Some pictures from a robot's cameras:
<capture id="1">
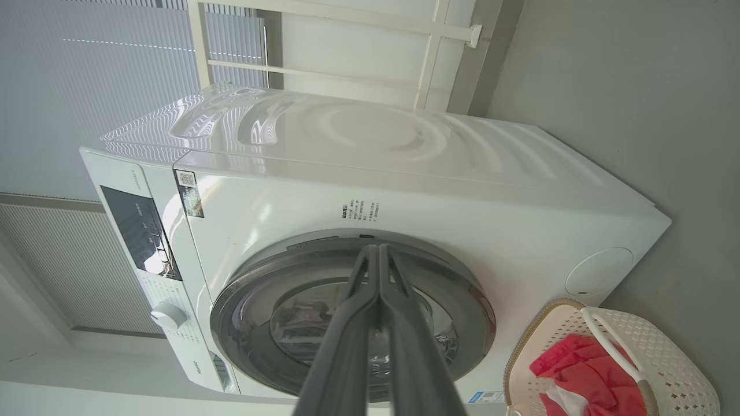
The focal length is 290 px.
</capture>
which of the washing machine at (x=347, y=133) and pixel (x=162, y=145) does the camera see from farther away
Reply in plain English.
Of the washing machine at (x=347, y=133) and pixel (x=162, y=145), the camera is farther from the washing machine at (x=347, y=133).
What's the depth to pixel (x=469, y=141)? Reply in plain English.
As far as I can tell, pixel (x=469, y=141) is 56.2 centimetres from the camera.
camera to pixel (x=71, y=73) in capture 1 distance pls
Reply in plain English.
The camera sees pixel (x=71, y=73) in capture 1 at a depth of 105.5 centimetres.
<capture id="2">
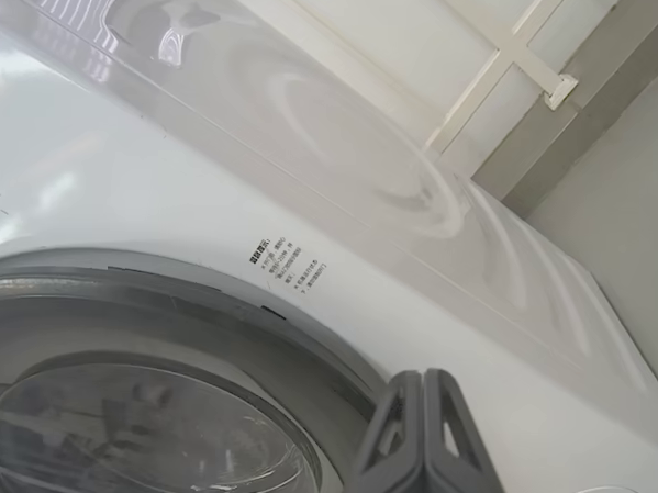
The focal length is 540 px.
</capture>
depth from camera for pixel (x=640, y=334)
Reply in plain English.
The distance from the camera to pixel (x=640, y=334) is 72.7 centimetres.
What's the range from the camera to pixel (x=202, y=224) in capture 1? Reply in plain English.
As far as I can tell, pixel (x=202, y=224) in capture 1 is 40.4 centimetres from the camera.
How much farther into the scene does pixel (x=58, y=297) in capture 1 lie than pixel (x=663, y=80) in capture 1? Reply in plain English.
The camera's distance to pixel (x=58, y=297) in capture 1 is greater than its distance to pixel (x=663, y=80) in capture 1 by 119.6 centimetres.
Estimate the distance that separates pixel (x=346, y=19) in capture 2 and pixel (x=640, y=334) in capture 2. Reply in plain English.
The real-world distance between pixel (x=346, y=19) in capture 2 and pixel (x=640, y=334) in capture 2 is approximately 94.9 centimetres.
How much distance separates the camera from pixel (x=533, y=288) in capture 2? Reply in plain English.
The camera sees pixel (x=533, y=288) in capture 2 at a depth of 55.9 centimetres.
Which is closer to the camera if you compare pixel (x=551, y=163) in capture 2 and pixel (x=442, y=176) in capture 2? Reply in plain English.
Of pixel (x=442, y=176) in capture 2 and pixel (x=551, y=163) in capture 2, the one nearer the lens is pixel (x=442, y=176) in capture 2.
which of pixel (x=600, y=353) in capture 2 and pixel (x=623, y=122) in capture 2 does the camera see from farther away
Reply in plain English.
As for pixel (x=600, y=353) in capture 2 and pixel (x=623, y=122) in capture 2, the farther away is pixel (x=623, y=122) in capture 2.
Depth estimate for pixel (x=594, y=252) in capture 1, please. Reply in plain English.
Pixel (x=594, y=252) in capture 1 lies at roughly 41.7 centimetres from the camera.
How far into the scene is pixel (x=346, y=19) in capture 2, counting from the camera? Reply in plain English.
Seen from the camera, pixel (x=346, y=19) in capture 2 lies at a depth of 131.3 centimetres.
